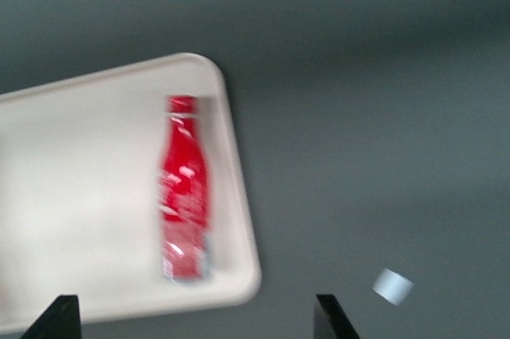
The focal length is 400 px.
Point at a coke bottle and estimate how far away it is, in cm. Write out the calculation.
Position in the image: (184, 191)
Opposite edges: (184, 97), (184, 280)
Size in the image = 280 - 97 = 183 px
Physical size ≈ 18.8 cm
Distance from the camera = focal length * physical size / size in the image = 400 * 18.8 / 183 = 41.1 cm
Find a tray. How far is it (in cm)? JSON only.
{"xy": [68, 208], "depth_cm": 45.3}
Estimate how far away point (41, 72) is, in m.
0.437
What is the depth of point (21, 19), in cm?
43.2
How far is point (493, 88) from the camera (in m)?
0.383
